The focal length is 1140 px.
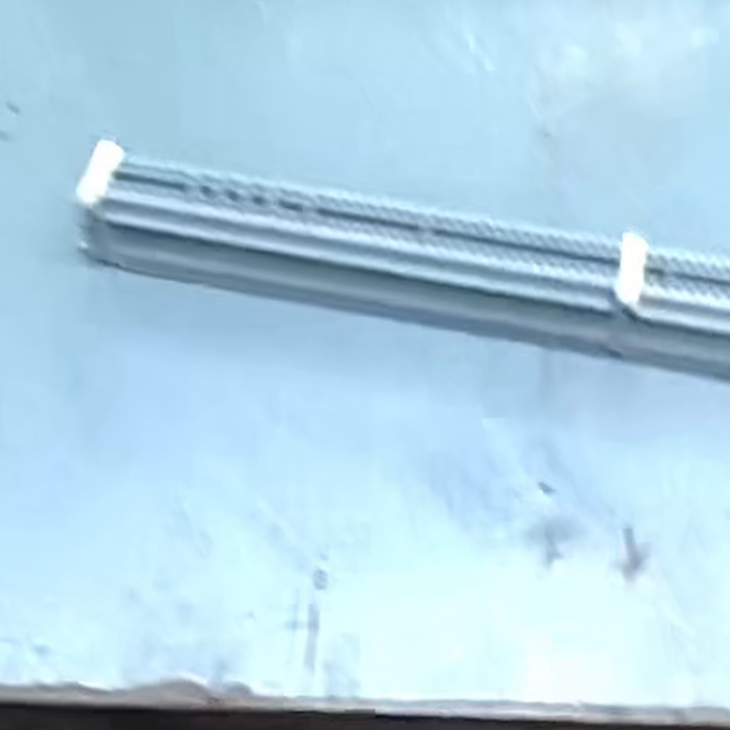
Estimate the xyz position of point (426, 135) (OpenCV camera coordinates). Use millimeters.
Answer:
(35, -128, 655)

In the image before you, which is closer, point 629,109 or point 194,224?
point 194,224

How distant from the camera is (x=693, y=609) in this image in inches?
19.60

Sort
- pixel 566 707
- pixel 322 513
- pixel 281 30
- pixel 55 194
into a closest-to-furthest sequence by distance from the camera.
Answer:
pixel 566 707 < pixel 322 513 < pixel 55 194 < pixel 281 30

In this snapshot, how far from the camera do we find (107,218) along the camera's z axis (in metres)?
0.578

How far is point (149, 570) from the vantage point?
20.19 inches

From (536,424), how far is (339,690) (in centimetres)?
16.0

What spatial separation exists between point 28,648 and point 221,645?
0.273ft

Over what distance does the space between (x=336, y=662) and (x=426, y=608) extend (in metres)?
0.047

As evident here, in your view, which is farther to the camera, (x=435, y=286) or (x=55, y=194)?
(x=55, y=194)

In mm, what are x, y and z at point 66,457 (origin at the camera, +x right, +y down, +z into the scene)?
(-139, 44, 543)

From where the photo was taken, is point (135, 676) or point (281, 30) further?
point (281, 30)

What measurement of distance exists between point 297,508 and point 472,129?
10.10 inches

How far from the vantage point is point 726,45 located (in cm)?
69.0

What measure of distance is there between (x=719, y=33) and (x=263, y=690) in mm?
478

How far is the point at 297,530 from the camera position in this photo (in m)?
0.520

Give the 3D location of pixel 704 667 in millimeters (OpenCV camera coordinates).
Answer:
(150, 133, 483)

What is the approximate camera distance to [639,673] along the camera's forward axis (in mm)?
480

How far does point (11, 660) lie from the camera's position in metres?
0.495

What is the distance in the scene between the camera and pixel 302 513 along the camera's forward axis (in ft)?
1.720

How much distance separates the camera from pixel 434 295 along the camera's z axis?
1.838 ft

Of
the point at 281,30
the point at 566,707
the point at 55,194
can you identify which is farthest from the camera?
the point at 281,30

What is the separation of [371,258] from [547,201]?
12.8 cm
